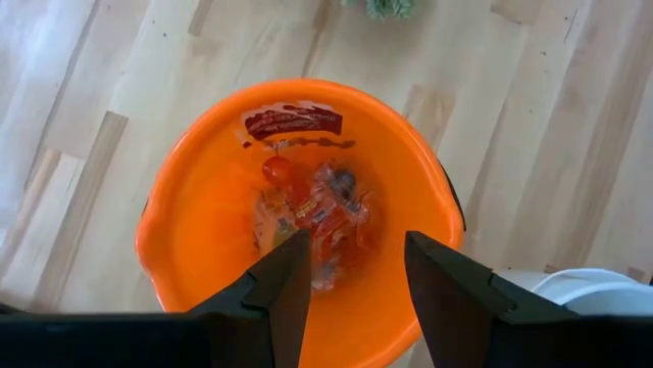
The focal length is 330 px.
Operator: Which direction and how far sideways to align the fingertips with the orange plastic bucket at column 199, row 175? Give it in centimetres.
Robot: That's 8.8cm left.
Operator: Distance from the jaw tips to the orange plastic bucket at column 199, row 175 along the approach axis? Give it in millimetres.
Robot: Around 90mm forward.
